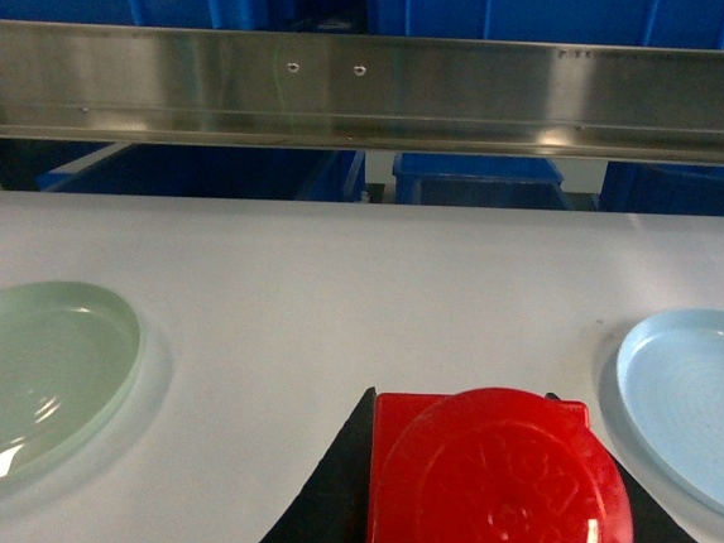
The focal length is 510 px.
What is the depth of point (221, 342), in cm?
39.3
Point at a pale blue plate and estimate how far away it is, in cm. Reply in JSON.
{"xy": [720, 407], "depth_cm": 35.7}
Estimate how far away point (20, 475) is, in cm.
30.0
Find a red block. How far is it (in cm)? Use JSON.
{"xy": [494, 496], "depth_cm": 6.1}
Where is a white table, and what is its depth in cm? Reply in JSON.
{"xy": [379, 282], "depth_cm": 45.9}
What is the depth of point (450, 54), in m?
0.396
